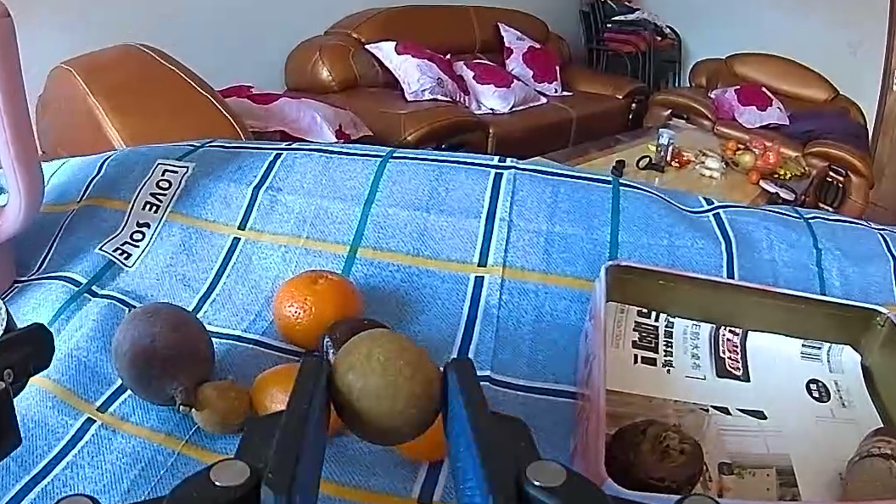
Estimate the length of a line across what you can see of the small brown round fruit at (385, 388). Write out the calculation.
Actual size ≈ 2.7 cm
Endpoints: (385, 328), (385, 445)
Size in the image = 445 − 328 = 117 px
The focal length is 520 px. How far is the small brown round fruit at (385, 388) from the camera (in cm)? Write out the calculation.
Depth = focal length × actual size / size in the image = 520 × 2.7 / 117 = 12.0 cm
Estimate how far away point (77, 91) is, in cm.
105.4
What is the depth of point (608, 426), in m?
0.212
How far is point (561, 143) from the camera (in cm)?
249.3
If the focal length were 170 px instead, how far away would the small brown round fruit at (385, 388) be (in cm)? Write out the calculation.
Depth = focal length × actual size / size in the image = 170 × 2.7 / 117 = 3.9 cm
